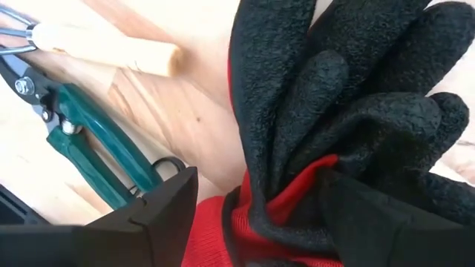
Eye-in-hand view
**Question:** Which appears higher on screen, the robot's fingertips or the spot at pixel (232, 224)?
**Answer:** the robot's fingertips

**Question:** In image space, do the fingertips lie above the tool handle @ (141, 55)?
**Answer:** no

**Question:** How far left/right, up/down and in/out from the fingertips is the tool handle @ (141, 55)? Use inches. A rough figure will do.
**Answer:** left 2, up 2, forward 1

